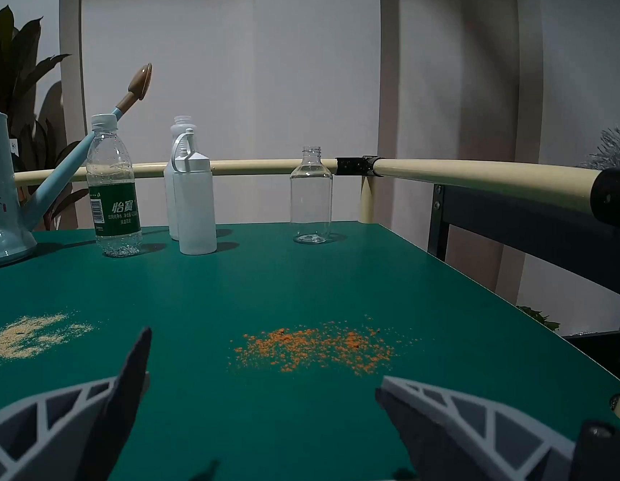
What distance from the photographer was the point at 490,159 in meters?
1.85

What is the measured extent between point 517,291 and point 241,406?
6.599ft

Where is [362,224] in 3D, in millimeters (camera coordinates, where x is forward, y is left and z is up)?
(679, -101, 32)

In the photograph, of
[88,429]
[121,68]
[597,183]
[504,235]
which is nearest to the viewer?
[88,429]

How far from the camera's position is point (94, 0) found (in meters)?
1.40

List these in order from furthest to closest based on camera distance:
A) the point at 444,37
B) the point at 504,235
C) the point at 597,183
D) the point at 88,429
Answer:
the point at 444,37 → the point at 504,235 → the point at 597,183 → the point at 88,429

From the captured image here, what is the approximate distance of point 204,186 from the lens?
44.9cm

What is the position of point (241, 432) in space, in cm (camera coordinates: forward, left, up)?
(15.1, 3.0, -8.8)

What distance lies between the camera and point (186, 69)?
152.5 cm

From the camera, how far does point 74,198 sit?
4.407 ft

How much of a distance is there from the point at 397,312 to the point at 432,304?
0.04 m

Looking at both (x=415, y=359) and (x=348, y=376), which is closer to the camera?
(x=348, y=376)

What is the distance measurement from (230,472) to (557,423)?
0.528 feet

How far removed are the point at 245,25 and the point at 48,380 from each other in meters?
1.71

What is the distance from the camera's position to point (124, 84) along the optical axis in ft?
4.92

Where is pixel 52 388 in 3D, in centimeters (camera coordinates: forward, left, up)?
(16.9, 14.7, -8.3)

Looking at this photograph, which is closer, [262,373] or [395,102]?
[262,373]

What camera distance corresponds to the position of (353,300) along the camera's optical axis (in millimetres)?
312

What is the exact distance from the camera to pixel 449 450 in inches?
2.91

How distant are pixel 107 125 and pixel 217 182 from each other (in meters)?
1.23

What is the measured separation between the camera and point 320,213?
0.52m

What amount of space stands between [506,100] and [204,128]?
150.7 centimetres
